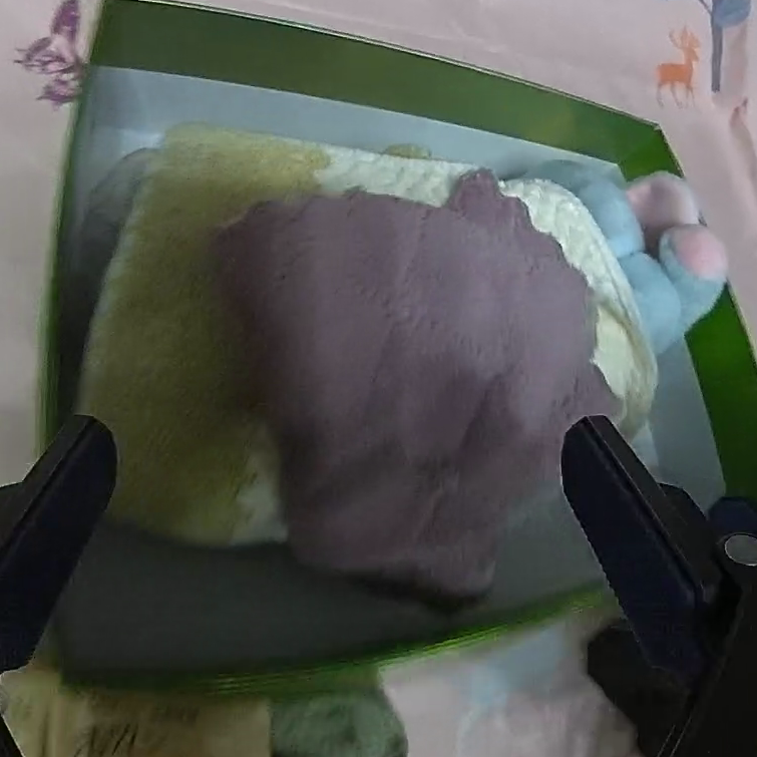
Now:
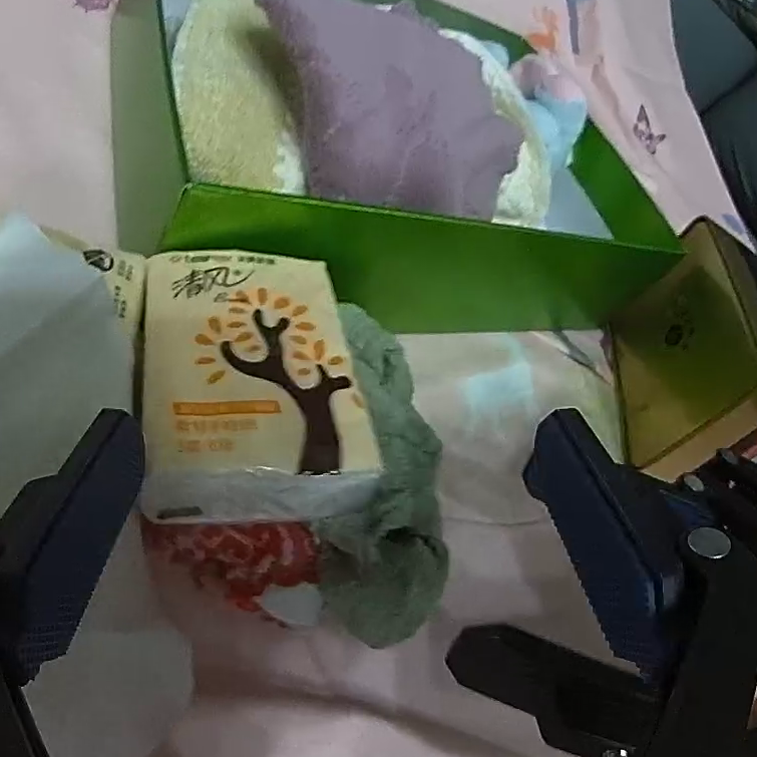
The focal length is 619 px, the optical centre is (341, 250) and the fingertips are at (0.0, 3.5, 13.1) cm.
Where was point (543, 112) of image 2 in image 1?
[665, 287]
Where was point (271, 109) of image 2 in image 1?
[243, 393]
